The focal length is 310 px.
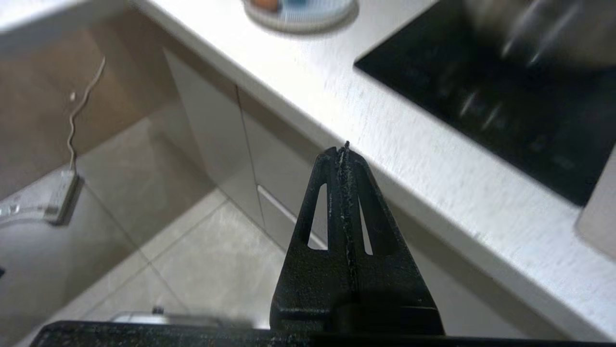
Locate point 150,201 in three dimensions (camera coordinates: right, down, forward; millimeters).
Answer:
(-619, 112, 1208)

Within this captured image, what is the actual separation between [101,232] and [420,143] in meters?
1.207

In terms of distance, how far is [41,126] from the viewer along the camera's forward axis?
1.133 metres

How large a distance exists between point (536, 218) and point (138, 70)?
97.4 centimetres

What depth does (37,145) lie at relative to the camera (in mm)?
1161

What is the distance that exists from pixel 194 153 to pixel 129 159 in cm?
43.1

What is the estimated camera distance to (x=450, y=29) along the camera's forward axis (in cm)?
46.3

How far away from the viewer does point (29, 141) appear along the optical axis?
1.134m

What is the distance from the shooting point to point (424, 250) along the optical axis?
0.409 meters

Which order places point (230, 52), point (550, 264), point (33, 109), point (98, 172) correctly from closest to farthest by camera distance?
point (550, 264) < point (230, 52) < point (33, 109) < point (98, 172)

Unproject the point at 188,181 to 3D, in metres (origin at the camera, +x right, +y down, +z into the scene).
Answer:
(-0.491, 0.036, 1.264)

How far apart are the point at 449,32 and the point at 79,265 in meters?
1.289

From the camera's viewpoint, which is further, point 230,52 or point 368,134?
point 230,52

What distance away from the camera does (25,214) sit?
1.150 m

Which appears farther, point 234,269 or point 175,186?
point 175,186

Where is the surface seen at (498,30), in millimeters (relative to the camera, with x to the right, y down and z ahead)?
(253, -189, 410)

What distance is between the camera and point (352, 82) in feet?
1.322

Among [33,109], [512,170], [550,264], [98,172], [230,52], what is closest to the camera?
[550,264]

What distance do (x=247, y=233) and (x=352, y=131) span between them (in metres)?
0.888

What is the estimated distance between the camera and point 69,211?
1.163m

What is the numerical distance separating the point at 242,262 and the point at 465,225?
925 millimetres

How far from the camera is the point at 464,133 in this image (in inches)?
14.30

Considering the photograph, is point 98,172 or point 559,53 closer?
point 559,53
